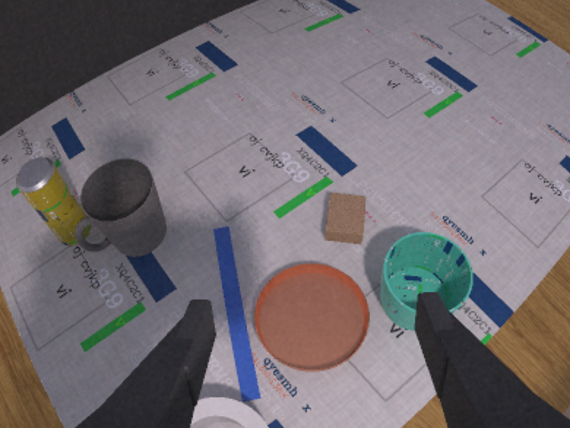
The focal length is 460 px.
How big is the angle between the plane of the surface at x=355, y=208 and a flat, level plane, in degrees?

0

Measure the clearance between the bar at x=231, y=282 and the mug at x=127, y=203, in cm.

6.4

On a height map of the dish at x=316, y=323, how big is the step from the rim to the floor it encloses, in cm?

1.5

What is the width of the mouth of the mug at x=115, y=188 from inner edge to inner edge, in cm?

9.0

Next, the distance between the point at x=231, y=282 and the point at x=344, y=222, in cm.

15.6

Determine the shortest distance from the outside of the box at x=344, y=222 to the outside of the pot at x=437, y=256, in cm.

5.0

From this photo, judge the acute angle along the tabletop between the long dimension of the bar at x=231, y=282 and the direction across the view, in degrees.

78

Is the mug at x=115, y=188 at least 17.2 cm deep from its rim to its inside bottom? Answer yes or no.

No.

